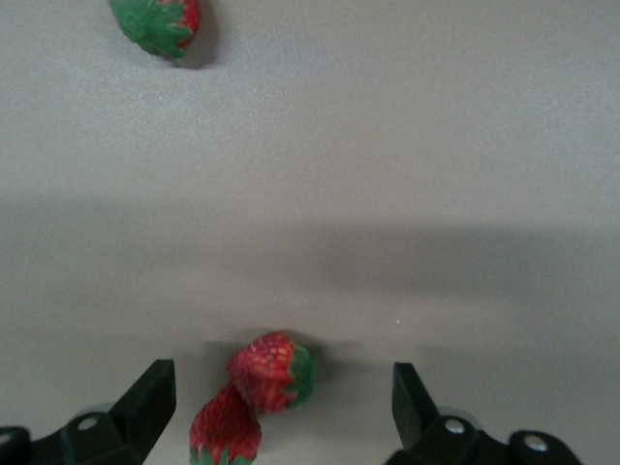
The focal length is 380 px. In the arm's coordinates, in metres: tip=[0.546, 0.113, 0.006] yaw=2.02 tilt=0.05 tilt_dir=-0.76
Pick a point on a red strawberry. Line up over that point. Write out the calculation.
Red strawberry: at (272, 372)
Going straight down, the gripper lands at: (287, 370)
Gap right in the picture ≈ -0.005 m
Gap up in the picture ≈ 0.003 m
Picture right, in the arm's axes = (cos(yaw), sin(yaw)) = (cos(2.02), sin(2.02)) = (-0.434, 0.901)
Picture up, in the arm's axes = (-sin(yaw), cos(yaw)) = (-0.901, -0.434)
Move = gap right × picture right + gap up × picture up = -0.005 × (-0.434, 0.901) + 0.003 × (-0.901, -0.434) = (-0.001, -0.006) m
Target = tip + move = (0.546, 0.113) + (-0.001, -0.006) = (0.545, 0.107) m
Length of the move = √((-0.001)² + (-0.006)²) = 0.006 m
Lined up to begin with (within 0.02 m)? 0.006 < 0.02, so yes
